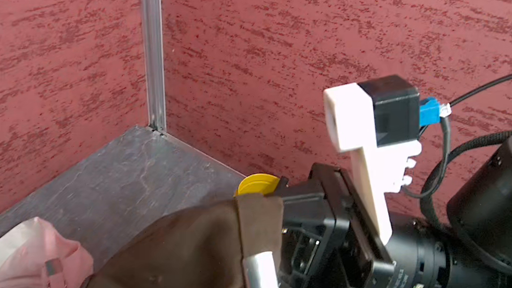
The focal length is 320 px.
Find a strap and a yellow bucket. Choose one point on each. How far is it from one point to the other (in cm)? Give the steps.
Strap: pixel (260, 209), depth ~ 19.8 cm
Yellow bucket: pixel (253, 181), depth ~ 57.5 cm
Offset in the image plane ~ 4.1 cm
Depth offset = 57.5 - 19.8 = 37.7 cm
Straight-line distance = sqrt(offset in the image plane**2 + depth offset**2) = sqrt(4.1**2 + 37.7**2) = 37.9 cm
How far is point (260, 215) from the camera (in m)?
0.196
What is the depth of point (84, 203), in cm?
63.6
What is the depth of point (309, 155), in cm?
67.5
